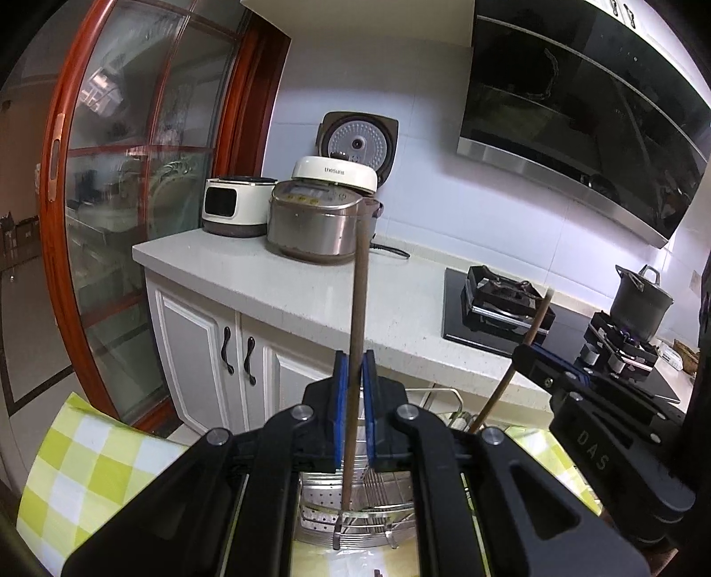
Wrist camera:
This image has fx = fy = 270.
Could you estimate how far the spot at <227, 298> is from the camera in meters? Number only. 0.47
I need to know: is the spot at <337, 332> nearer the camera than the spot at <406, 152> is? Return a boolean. true
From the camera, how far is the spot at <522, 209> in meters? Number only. 0.76
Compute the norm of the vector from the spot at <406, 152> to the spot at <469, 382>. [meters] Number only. 0.75
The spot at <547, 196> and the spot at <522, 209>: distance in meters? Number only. 0.11
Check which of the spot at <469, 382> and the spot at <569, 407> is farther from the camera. spot at <469, 382>
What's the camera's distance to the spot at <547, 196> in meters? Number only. 0.71
